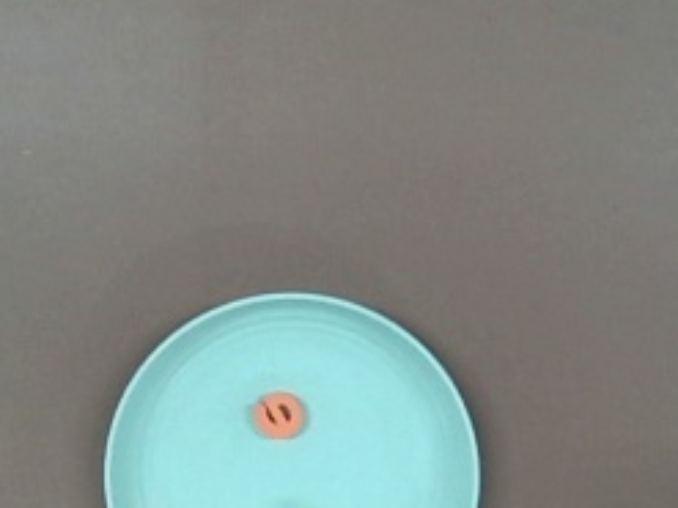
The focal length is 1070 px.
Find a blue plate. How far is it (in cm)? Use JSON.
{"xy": [380, 470], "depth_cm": 57.9}
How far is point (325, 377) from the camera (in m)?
0.572
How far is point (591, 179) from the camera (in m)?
0.562
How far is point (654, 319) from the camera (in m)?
0.570
